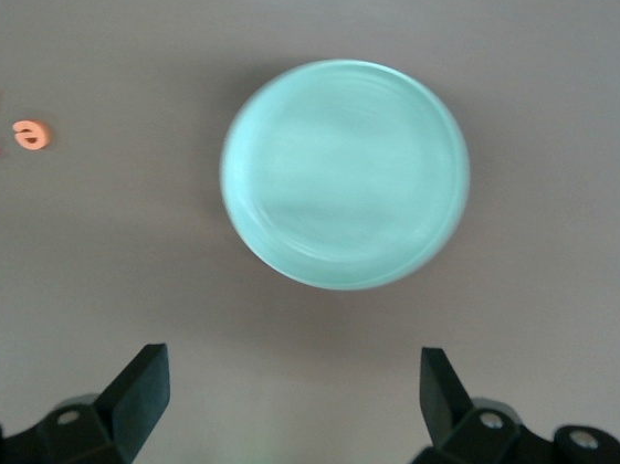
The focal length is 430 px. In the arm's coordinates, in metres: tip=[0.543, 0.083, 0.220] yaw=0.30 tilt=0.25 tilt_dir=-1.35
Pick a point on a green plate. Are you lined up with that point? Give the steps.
Green plate: at (345, 172)
Spot straight below the gripper: (316, 177)
Error right in the picture ≈ 0.025 m
Error up in the picture ≈ 0.004 m
Picture right, in the arm's axes = (cos(yaw), sin(yaw)) = (cos(0.30), sin(0.30)) = (0.955, 0.296)
Picture up, in the arm's axes = (-sin(yaw), cos(yaw)) = (-0.296, 0.955)
Move = error right × picture right + error up × picture up = 0.025 × (0.955, 0.296) + 0.004 × (-0.296, 0.955) = (0.023, 0.011) m
Goal = tip + move = (0.543, 0.083) + (0.023, 0.011) = (0.566, 0.094) m
Length of the move = √(0.023² + 0.011²) = 0.025 m
Lined up (within 0.02 m)? 0.025 ≥ 0.02, so no
